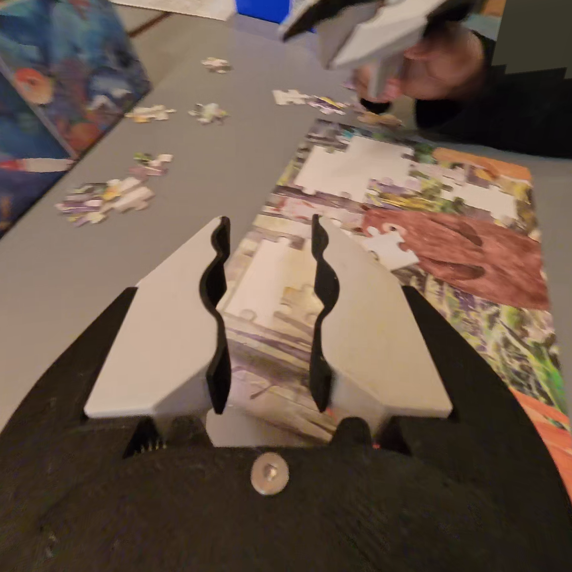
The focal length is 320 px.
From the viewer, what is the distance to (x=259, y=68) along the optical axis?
0.404 m

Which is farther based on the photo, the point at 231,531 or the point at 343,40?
the point at 343,40

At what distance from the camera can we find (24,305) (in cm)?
20.3

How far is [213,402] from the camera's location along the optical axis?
0.248 ft

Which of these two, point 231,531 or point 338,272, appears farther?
point 338,272

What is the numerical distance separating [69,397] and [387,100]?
313 mm

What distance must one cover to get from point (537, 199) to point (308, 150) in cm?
21.1

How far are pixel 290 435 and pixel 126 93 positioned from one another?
0.364m

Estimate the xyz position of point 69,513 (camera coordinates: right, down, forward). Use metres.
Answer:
(-0.031, 0.032, 0.048)

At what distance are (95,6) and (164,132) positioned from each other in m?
0.129

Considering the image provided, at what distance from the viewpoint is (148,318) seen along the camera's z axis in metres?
0.083

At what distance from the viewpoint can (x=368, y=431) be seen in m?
0.063

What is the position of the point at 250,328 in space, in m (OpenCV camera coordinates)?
(-0.023, 0.025, 0.205)

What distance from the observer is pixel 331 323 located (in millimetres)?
84

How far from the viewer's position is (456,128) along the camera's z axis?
0.318m

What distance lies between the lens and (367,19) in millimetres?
226

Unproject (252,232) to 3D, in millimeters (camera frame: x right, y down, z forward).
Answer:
(-27, -43, 247)

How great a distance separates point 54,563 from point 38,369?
0.178 m

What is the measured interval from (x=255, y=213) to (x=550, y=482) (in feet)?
0.758

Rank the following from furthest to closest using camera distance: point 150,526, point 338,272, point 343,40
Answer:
point 343,40 > point 338,272 > point 150,526

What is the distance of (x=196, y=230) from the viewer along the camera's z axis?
245mm

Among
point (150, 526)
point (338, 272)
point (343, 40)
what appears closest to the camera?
point (150, 526)
